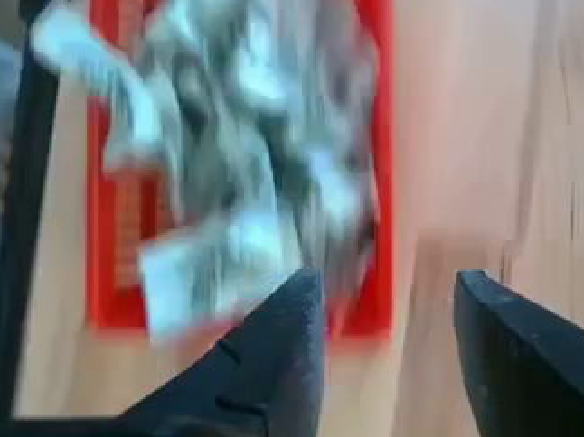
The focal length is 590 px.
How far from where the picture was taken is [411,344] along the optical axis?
248 mm

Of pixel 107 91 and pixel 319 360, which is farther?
pixel 107 91

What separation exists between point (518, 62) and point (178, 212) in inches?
5.90

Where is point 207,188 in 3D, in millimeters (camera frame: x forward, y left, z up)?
(221, 31, 11)

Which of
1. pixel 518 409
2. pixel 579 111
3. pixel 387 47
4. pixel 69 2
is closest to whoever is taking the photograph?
pixel 518 409

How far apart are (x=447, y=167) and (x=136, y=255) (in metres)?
0.13

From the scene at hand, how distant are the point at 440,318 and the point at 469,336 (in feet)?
0.52

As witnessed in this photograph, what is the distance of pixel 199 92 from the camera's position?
0.704 feet

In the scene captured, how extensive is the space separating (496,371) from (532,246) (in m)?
0.17

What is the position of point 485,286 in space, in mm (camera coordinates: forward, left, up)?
(96, -32, -11)

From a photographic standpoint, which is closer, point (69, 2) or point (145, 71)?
point (145, 71)

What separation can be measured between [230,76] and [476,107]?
103 mm

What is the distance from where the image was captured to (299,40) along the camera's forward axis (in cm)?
21.9

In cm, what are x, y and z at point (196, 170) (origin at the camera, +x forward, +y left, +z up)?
(22.2, 3.5, 1.8)

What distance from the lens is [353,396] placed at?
25.4cm

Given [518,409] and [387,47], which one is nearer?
[518,409]

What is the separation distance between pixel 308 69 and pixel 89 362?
0.565 ft

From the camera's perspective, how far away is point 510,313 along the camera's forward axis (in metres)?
0.08

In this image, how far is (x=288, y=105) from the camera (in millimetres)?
209

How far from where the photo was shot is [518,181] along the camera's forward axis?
235mm

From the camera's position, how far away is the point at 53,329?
11.40 inches

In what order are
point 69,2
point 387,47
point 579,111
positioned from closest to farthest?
point 387,47 < point 579,111 < point 69,2

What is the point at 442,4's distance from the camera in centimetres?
24.1
